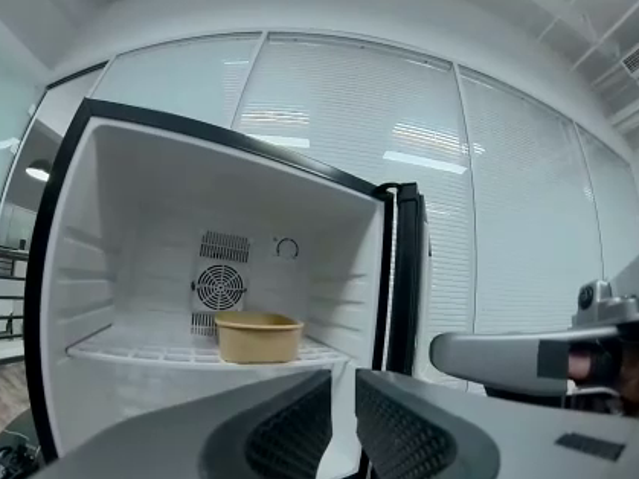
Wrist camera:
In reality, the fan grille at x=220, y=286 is 0.08 metres wide.
